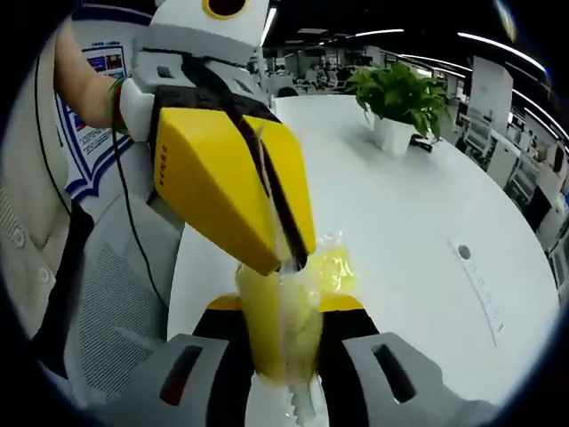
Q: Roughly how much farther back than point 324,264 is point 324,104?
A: 35.9 in.
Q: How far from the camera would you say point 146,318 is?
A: 8.1 in.
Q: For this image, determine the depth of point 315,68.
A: 169.7 in.
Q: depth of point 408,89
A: 14.9 in.
